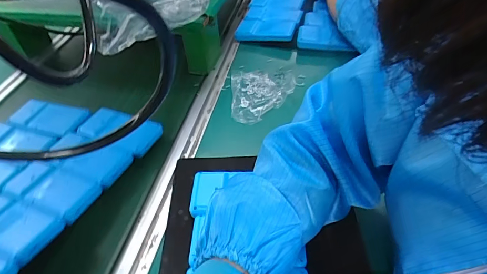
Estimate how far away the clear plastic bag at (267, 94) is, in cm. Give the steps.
Endpoints: (230, 86), (296, 86)
Real span ≈ 12.3 cm
Span in the image = 296 - 230 = 66 px
Focal length ≈ 340 px
Distance = focal length * real span / span in the image = 340 * 12.3 / 66 = 63.4 cm
